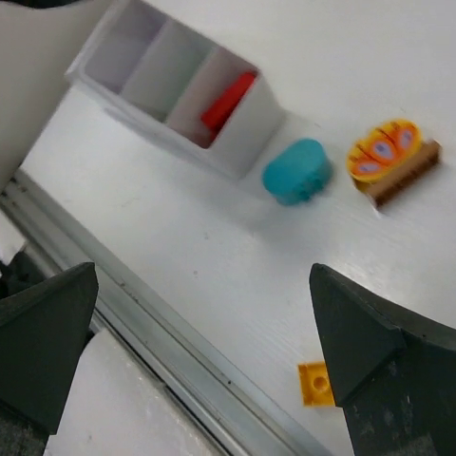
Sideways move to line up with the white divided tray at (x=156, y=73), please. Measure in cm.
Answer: About 5.6cm left, I think.
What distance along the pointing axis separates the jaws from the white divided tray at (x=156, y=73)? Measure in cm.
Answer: The white divided tray at (x=156, y=73) is 27.4cm ahead.
